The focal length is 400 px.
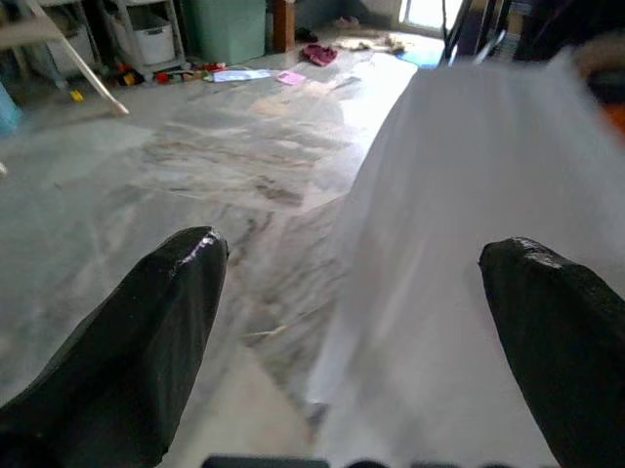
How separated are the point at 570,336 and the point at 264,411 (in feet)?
2.831

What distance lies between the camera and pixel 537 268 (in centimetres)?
7.8

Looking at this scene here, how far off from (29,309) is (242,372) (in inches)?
21.68

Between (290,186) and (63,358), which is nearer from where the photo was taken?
(63,358)

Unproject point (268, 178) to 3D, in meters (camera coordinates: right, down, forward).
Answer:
(-0.151, -0.181, 1.390)

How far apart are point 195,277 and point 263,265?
1040 millimetres

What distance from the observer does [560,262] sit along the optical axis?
0.260 ft

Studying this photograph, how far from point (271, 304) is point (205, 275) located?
0.956m

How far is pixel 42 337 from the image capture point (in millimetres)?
916

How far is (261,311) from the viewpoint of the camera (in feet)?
3.297

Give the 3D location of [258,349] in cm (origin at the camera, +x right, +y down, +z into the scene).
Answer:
(-12.4, 27.9, 93.2)

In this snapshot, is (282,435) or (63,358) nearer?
(63,358)

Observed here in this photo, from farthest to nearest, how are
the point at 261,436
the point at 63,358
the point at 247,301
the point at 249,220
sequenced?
the point at 249,220, the point at 247,301, the point at 261,436, the point at 63,358

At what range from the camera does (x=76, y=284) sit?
40.49 inches

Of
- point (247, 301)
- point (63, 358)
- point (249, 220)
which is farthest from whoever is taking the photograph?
point (249, 220)

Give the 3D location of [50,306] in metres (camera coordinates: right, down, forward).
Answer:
(-0.641, 0.187, 0.976)

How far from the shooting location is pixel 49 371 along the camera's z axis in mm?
57

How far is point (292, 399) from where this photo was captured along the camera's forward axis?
858 millimetres

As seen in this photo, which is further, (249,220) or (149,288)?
(249,220)

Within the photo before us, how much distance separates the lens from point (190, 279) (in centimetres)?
7.6

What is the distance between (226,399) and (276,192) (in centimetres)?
69.5

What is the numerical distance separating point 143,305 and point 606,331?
0.075 m

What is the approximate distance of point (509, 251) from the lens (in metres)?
0.091
